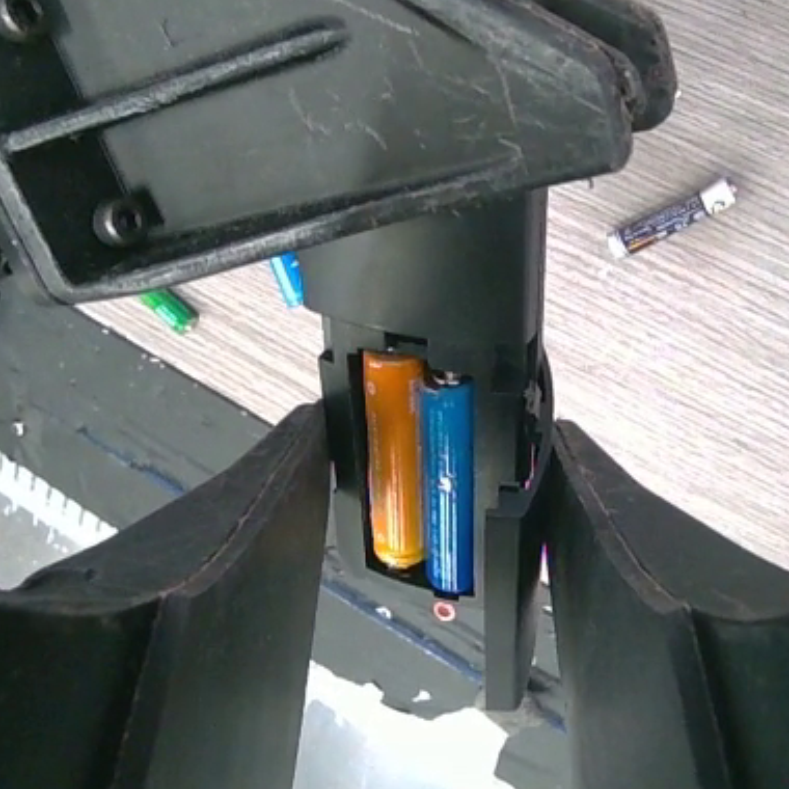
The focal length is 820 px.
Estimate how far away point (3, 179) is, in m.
0.108
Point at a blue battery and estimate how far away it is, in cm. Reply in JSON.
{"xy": [449, 476], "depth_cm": 13.6}
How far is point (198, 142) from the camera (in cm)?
11.1
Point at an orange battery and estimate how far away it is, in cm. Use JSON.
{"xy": [391, 455], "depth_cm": 13.8}
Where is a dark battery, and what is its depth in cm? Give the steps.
Location: (673, 219)
Endpoints: (609, 248), (735, 188)
Span in pixels = sqrt((735 - 609)**2 + (248 - 188)**2) = 140 px
Actual span ~ 4.4 cm
Distance from the camera = focal length * actual span / span in pixels = 820 * 4.4 / 140 = 25.8 cm
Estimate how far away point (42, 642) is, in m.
0.047
